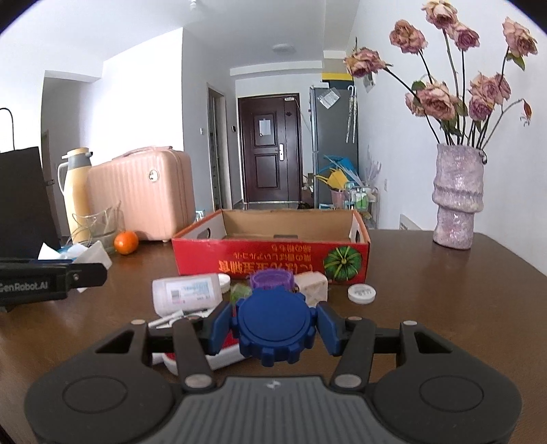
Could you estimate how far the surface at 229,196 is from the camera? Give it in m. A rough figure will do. roughly 4.21 metres
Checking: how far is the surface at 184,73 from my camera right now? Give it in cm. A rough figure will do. roughly 236 centimetres
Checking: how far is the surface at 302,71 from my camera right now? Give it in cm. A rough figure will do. roughly 385 centimetres
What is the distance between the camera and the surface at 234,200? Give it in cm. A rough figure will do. roughly 447 centimetres
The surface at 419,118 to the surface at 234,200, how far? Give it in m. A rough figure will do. roughly 3.74 metres
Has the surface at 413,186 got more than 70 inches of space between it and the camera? no
